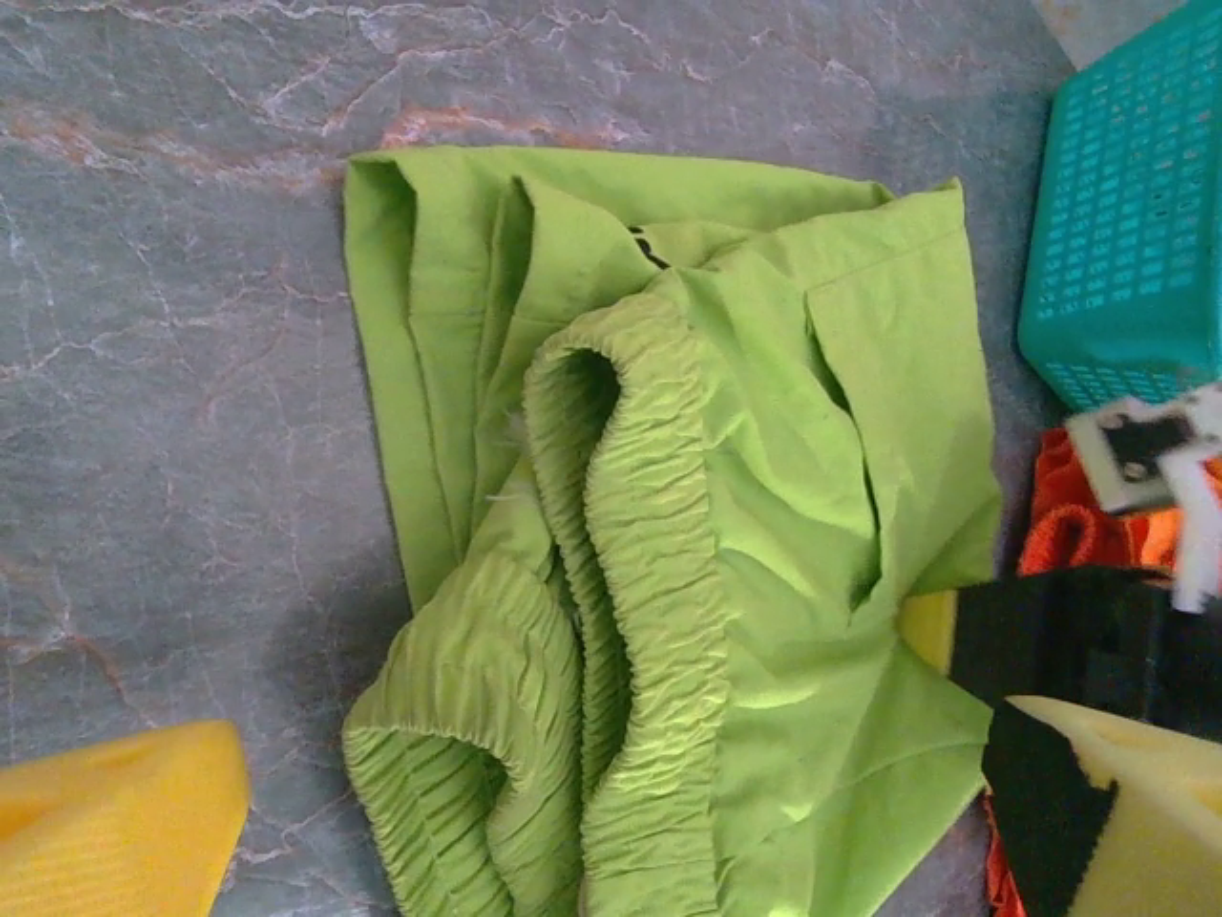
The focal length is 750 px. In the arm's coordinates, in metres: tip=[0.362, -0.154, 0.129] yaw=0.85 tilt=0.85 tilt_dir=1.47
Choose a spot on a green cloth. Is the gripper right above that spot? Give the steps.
Green cloth: pixel (676, 486)
Spot straight below the gripper: (289, 612)
Error right in the image ~ 0.073 m
Error up in the image ~ 0.029 m
Image right, in the arm's axes = (cos(yaw), sin(yaw)) = (cos(0.85), sin(0.85)) = (0.660, 0.751)
Image up, in the arm's axes = (-sin(yaw), cos(yaw)) = (-0.751, 0.660)
Move = error right * image right + error up * image up = 0.073 * (0.660, 0.751) + 0.029 * (-0.751, 0.660) = (0.026, 0.074) m
Goal = tip + move = (0.362, -0.154) + (0.026, 0.074) = (0.388, -0.080) m
Length of the move = sqrt(0.026**2 + 0.074**2) = 0.078 m
Lined up (within 0.02 m)? 0.078 >= 0.02, so no
